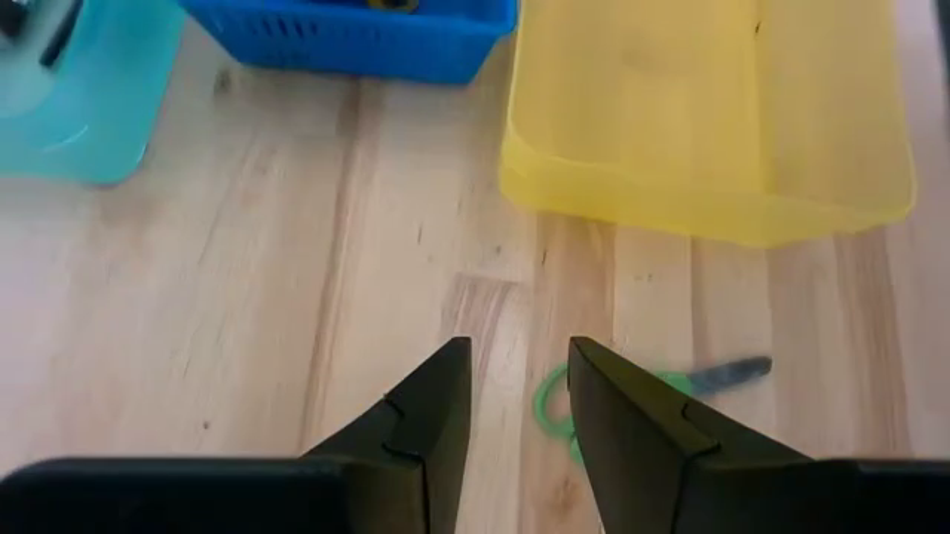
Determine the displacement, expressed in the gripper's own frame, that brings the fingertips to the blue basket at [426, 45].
left 35 mm, up 79 mm and forward 150 mm
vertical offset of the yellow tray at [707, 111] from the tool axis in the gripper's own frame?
up 48 mm
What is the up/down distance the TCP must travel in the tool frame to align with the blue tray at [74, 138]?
up 41 mm
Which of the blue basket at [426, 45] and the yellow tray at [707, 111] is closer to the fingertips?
the blue basket
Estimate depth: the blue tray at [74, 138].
184 mm
